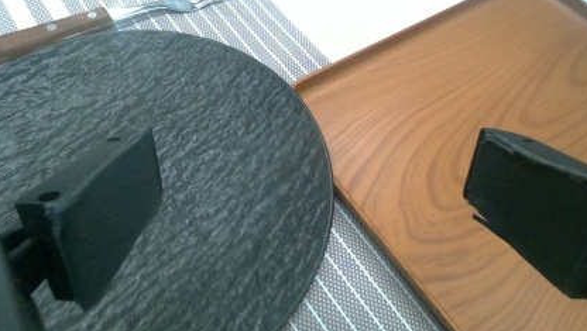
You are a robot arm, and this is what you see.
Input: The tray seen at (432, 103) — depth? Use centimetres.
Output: roughly 23.9 centimetres
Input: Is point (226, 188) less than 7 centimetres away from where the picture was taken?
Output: no
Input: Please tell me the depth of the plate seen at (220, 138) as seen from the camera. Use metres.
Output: roughly 0.185 metres
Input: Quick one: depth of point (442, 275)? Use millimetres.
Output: roughly 179 millimetres
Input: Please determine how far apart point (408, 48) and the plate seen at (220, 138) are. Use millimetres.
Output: roughly 185 millimetres
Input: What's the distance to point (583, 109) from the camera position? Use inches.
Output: roughly 10.3 inches
